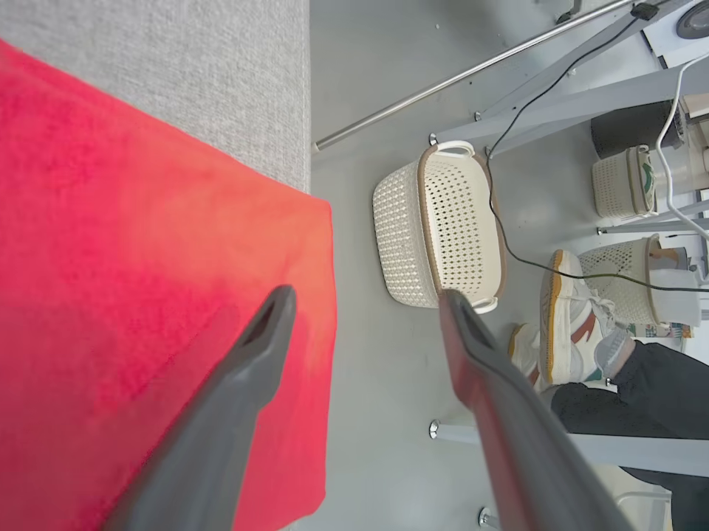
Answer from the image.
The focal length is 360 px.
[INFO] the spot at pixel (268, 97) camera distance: 7.2 in.
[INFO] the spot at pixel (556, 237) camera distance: 58.2 in.
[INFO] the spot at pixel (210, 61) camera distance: 6.5 in.
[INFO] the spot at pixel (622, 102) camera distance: 23.1 in.
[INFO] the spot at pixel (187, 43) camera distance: 6.2 in.
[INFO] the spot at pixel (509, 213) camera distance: 49.5 in.
